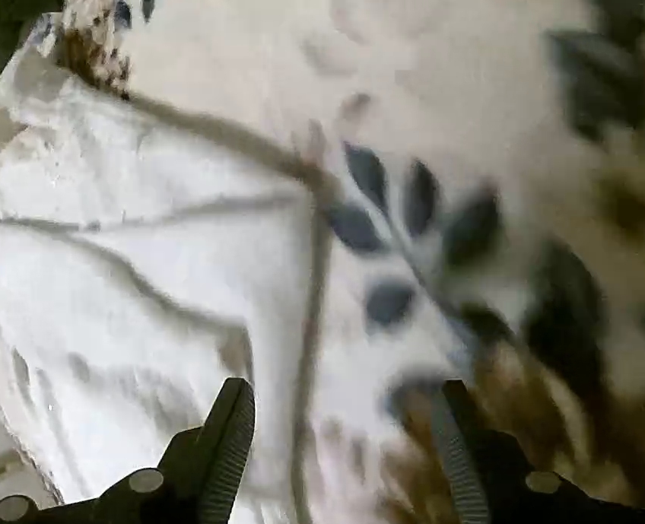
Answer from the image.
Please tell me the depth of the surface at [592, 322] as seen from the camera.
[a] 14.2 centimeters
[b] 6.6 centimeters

[a]

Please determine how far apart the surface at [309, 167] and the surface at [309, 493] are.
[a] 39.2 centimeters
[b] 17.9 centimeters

[b]

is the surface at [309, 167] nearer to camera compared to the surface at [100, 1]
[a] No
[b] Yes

[b]

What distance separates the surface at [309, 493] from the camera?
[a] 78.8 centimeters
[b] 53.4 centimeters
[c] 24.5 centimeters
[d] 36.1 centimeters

[c]

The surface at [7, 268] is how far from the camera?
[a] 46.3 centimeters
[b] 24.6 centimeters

[a]

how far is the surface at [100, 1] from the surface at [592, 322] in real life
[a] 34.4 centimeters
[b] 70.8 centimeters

[a]

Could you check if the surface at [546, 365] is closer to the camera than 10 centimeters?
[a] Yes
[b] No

[b]

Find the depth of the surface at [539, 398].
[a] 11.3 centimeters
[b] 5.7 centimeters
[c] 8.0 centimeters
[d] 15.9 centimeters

[d]

